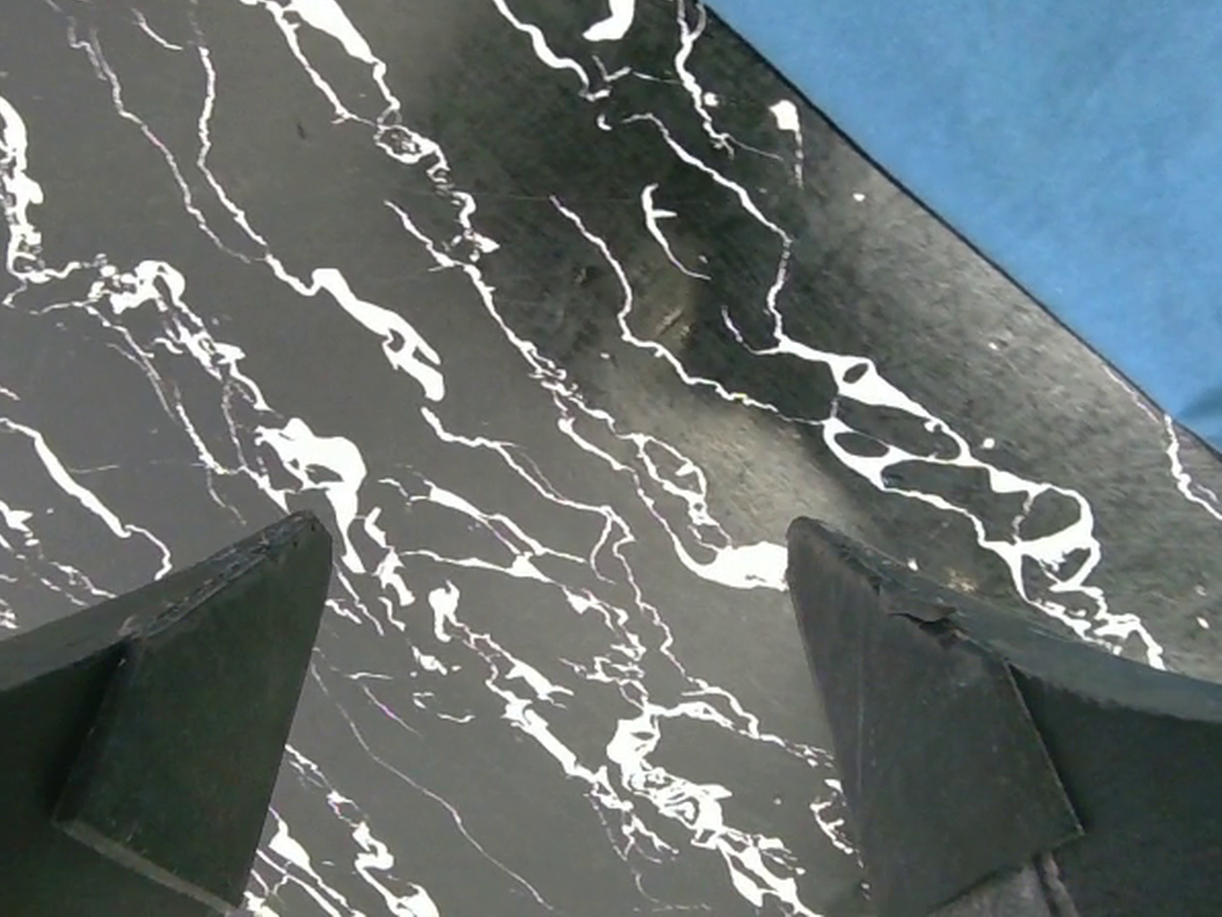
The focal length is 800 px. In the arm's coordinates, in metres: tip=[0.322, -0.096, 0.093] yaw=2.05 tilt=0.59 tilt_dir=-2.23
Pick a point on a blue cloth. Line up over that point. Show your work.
Blue cloth: pixel (1028, 76)
Where the gripper would land: (643, 408)
Offset right in the picture ≈ 0.081 m
Offset up in the picture ≈ 0.084 m
Picture right, in the arm's axes = (cos(yaw), sin(yaw)) = (cos(2.05), sin(2.05)) = (-0.461, 0.887)
Picture up, in the arm's axes = (-sin(yaw), cos(yaw)) = (-0.887, -0.461)
Move = offset right * picture right + offset up * picture up = 0.081 * (-0.461, 0.887) + 0.084 * (-0.887, -0.461) = (-0.112, 0.033) m
Target = tip + move = (0.322, -0.096) + (-0.112, 0.033) = (0.210, -0.063) m
Distance to move = sqrt((-0.112)^2 + 0.033^2) = 0.117 m
Lined up to begin with (within 0.02 m)? 0.117 >= 0.02, so no
